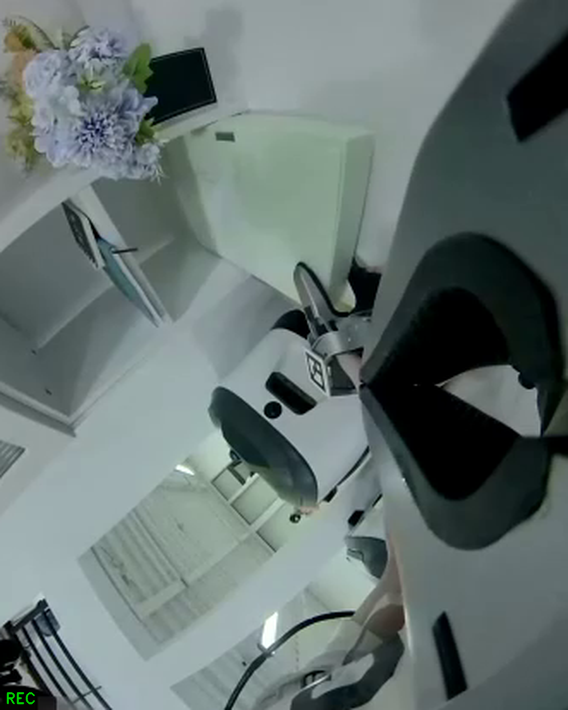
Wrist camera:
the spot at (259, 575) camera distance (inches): 42.1
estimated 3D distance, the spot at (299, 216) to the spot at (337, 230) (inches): 2.0
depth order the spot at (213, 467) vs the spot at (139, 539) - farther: spot at (213, 467)
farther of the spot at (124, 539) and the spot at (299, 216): spot at (124, 539)
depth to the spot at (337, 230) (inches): 11.2
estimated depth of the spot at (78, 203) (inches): 9.2
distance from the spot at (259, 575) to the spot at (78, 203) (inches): 61.9
